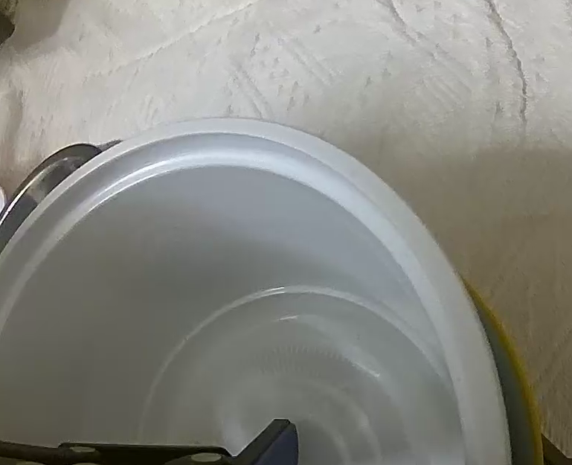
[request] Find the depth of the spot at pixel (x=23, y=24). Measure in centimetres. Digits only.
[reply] 47.4
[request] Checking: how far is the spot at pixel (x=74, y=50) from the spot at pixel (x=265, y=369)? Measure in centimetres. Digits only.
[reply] 41.1
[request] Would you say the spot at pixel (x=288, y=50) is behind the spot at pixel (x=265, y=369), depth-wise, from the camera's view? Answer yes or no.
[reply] yes
